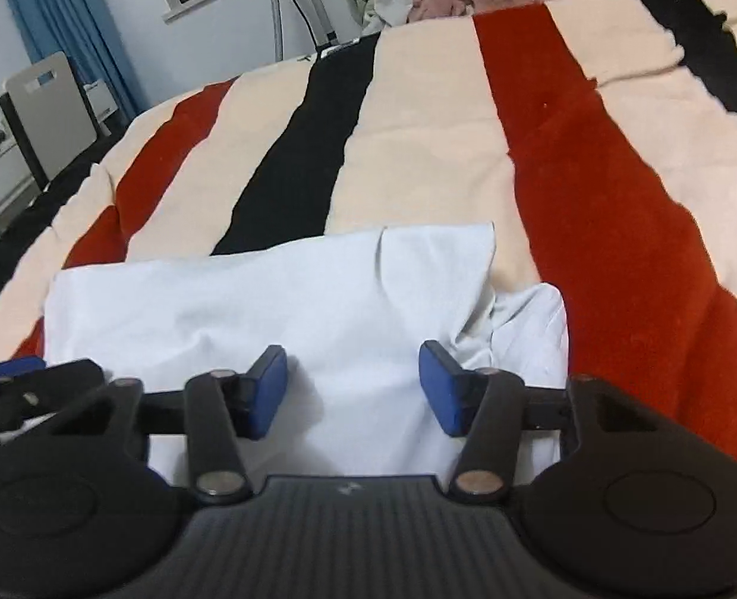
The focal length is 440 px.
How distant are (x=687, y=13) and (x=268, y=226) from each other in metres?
0.48

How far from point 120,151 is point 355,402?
1.723 feet

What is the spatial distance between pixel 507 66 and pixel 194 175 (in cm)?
30.1

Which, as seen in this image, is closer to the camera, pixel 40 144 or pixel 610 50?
pixel 610 50

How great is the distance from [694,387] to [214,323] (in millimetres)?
181

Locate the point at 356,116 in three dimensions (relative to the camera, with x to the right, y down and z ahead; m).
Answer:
(-0.009, -0.148, 0.338)

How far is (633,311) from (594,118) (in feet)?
0.54

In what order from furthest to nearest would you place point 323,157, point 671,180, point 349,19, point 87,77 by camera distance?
point 87,77, point 349,19, point 323,157, point 671,180

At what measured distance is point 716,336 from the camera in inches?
5.10

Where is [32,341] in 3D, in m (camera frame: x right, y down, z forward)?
(-0.257, 0.040, 0.268)

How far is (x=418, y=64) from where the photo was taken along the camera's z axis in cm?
37.9

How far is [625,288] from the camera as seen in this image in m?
0.16

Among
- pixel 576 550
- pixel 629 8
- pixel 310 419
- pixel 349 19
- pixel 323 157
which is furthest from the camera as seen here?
pixel 349 19

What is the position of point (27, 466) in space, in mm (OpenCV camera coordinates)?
(-52, 28, 50)

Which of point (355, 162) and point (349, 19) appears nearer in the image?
point (355, 162)

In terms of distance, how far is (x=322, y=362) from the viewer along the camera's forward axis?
143 millimetres

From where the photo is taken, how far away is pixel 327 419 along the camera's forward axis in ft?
0.43

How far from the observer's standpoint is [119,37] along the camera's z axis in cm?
141.8

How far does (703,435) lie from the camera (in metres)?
0.11

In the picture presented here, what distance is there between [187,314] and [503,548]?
15.6 centimetres

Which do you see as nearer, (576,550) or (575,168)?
(576,550)

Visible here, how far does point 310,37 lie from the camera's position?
1.24 meters

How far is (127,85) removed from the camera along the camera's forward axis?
154.0cm
